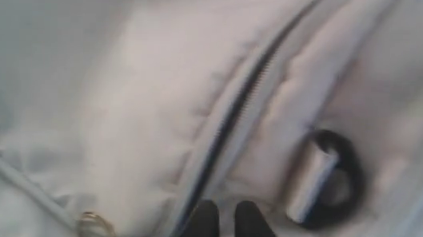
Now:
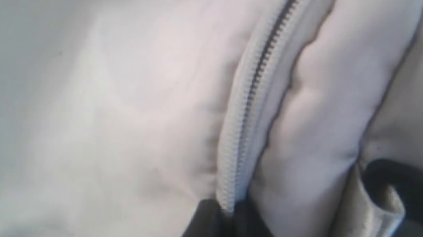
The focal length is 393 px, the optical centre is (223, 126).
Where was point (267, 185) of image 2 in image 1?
[258, 134]
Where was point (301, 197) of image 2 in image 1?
[275, 146]
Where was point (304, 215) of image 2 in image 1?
[274, 158]
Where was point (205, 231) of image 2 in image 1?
on the gripper
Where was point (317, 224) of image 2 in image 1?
[280, 166]
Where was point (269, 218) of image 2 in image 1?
[254, 154]
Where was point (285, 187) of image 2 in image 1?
[268, 138]
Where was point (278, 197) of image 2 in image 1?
[262, 143]
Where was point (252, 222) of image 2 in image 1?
on the gripper
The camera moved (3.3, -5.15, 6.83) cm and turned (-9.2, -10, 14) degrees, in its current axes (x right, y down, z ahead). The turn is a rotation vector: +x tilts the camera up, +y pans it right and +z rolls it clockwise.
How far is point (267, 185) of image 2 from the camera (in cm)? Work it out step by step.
In image 1: (258, 134)
Lens distortion: small
Without the rotation = (258, 134) rotated by (9.2, 10, -14) degrees = (322, 52)
Shift in y = 52 - 185 = -133 px
Pixels from centre = 52 - 126 = -74 px
Depth = (focal length * move down - pixels from centre * move ahead) / shift = (393 * (-5.15) - (-74) * 6.83) / (-133) = (-2023.95 - (-505.42)) / (-133) = -1518.53 / (-133) = 11.4 cm
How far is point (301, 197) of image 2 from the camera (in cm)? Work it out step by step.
In image 1: (275, 146)
Lens distortion: small
Without the rotation = (275, 146) rotated by (9.2, 10, -14) degrees = (343, 60)
Shift in y = 60 - 197 = -137 px
Pixels from centre = 60 - 126 = -66 px
Depth = (focal length * move down - pixels from centre * move ahead) / shift = (393 * (-5.15) - (-66) * 6.83) / (-137) = (-2023.95 - (-450.78)) / (-137) = -1573.17 / (-137) = 11.5 cm
